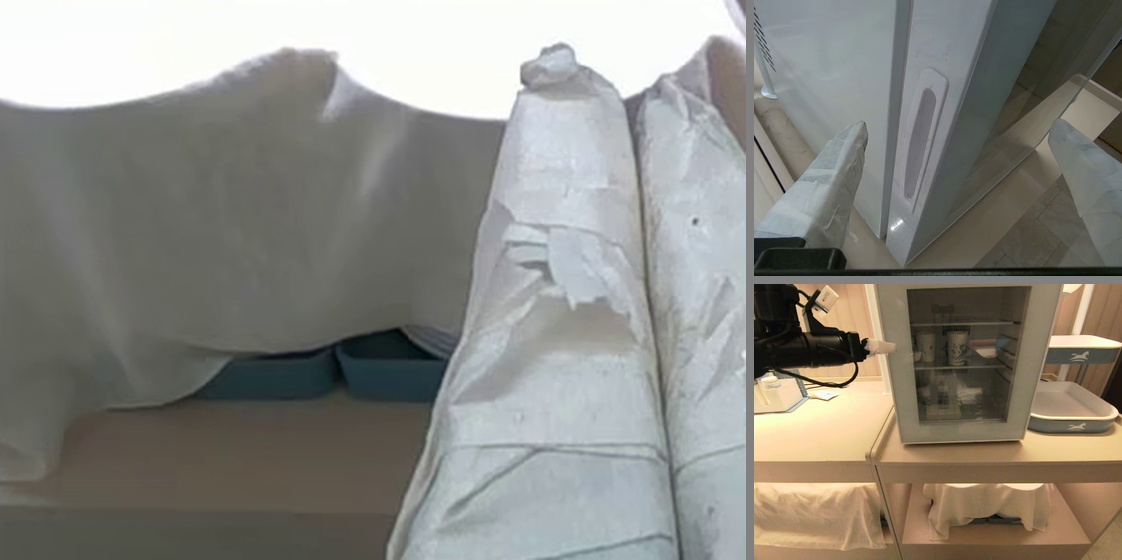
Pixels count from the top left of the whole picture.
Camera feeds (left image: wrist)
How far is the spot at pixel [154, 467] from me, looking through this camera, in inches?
Its depth is about 32.4 in.
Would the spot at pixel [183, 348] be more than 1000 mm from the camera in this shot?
Nope.
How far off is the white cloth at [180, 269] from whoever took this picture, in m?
0.761 m or so.
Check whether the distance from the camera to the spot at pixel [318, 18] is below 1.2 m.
Yep.
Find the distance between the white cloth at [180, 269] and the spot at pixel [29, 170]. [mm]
I get 106 mm.
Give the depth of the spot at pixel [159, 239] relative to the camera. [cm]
74.8 cm or so.
